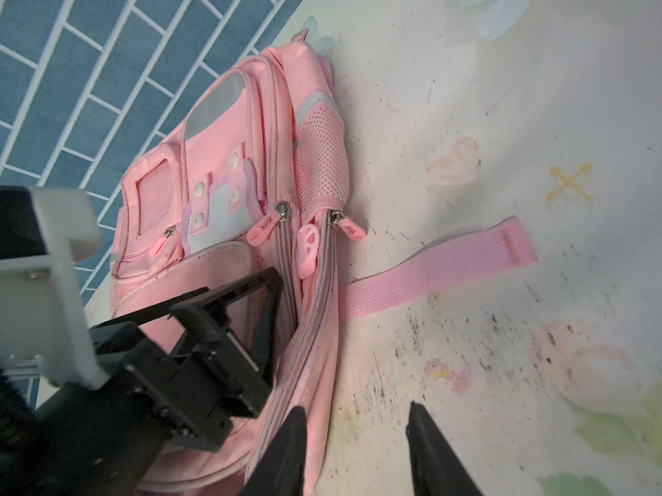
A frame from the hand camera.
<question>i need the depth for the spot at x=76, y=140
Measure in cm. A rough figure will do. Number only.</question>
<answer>44</answer>
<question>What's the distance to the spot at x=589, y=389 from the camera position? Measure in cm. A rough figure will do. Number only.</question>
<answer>12</answer>
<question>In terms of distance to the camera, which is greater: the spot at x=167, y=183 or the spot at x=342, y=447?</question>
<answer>spot at x=167, y=183</answer>
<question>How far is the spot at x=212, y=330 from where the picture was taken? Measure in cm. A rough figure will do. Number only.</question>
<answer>14</answer>
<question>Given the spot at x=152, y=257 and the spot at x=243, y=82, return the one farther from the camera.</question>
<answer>spot at x=152, y=257</answer>
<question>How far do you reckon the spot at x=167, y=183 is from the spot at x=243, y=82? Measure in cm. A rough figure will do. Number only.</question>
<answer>16</answer>
